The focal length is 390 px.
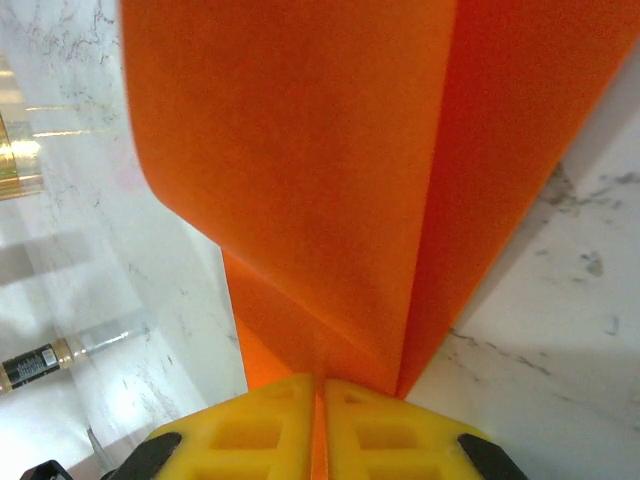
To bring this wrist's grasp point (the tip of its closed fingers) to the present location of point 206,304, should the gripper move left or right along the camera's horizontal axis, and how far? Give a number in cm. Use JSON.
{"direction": "left", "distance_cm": 3.9}

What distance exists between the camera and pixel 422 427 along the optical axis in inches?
2.61

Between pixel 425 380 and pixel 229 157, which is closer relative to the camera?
pixel 425 380

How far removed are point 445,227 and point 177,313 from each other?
0.420 feet

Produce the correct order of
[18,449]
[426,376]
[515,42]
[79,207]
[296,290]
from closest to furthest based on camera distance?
[515,42] → [426,376] → [296,290] → [79,207] → [18,449]

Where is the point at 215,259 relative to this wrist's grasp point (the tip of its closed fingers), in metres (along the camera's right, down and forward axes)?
(-0.032, -0.031, 0.026)

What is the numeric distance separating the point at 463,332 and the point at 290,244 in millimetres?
42

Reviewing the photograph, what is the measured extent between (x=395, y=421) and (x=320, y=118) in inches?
2.20

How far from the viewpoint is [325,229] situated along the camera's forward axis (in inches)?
3.13

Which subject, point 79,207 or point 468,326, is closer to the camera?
point 468,326

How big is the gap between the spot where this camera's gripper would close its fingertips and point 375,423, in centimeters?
2.5

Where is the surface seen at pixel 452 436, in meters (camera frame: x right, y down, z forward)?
(0.021, 0.031, 0.063)

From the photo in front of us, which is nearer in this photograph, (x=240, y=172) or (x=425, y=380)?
(x=425, y=380)

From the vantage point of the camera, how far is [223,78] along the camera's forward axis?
0.085 meters

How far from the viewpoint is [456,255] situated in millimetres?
60

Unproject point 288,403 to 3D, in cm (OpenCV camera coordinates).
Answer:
(-0.6, 3.0, 7.5)

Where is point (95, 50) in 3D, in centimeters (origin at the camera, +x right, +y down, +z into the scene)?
(-8.1, -7.0, 14.1)

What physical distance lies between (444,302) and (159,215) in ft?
0.367

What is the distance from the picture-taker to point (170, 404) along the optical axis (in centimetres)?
20.9

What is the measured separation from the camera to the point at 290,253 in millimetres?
90

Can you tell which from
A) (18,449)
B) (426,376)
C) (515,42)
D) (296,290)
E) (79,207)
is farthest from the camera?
(18,449)

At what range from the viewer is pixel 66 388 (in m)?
0.632

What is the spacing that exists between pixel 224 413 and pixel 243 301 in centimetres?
4.4

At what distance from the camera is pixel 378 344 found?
78 millimetres

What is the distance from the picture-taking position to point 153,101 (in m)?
0.110

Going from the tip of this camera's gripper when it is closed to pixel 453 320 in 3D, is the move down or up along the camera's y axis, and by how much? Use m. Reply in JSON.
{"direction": "up", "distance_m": 0.024}

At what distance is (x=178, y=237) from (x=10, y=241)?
61.0 centimetres
